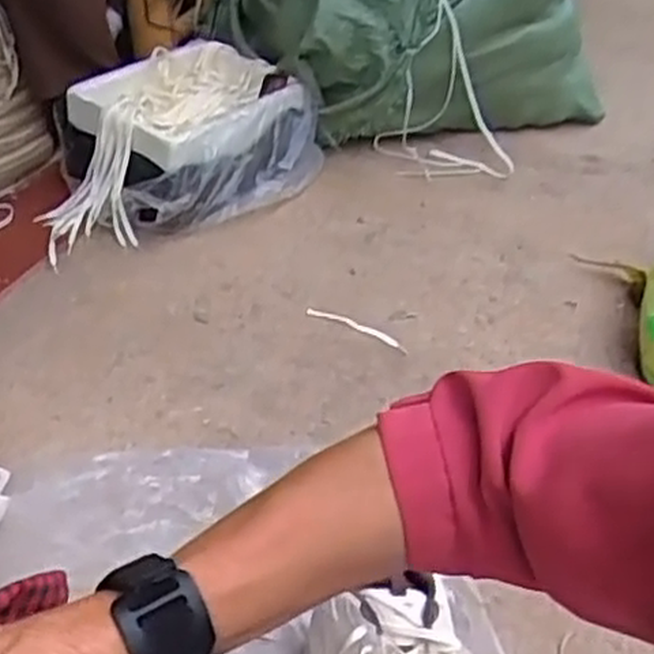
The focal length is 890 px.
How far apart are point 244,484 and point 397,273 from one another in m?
0.501

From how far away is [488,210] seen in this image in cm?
156.5

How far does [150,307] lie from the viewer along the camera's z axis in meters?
1.292

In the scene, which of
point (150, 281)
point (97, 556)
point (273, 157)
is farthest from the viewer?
point (273, 157)

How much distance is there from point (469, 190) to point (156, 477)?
869 mm

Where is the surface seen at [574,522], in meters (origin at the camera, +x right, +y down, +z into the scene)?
(0.096, 0.076, 0.355)

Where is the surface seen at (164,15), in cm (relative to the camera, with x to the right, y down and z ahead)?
(-30.6, -58.6, 165.8)

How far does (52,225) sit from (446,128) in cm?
76.9

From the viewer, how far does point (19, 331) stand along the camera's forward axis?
3.901 feet

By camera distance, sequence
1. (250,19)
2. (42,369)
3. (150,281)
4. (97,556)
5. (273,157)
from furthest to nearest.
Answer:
(250,19) > (273,157) > (150,281) > (42,369) > (97,556)

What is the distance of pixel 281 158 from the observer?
1.494 metres

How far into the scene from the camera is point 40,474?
1008mm

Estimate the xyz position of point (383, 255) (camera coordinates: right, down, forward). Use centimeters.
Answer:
(9.0, -11.5, 143.9)

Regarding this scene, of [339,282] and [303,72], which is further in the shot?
[303,72]

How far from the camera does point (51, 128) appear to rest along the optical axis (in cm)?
149.2

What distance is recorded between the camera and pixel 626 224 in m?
1.502

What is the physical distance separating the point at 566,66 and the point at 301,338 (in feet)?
2.947

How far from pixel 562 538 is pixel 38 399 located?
0.888m

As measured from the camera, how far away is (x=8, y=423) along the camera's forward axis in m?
1.068

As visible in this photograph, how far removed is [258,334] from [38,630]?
0.944m

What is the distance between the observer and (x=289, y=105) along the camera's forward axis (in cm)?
152.0

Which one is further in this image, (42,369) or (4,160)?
(4,160)

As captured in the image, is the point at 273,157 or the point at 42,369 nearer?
the point at 42,369
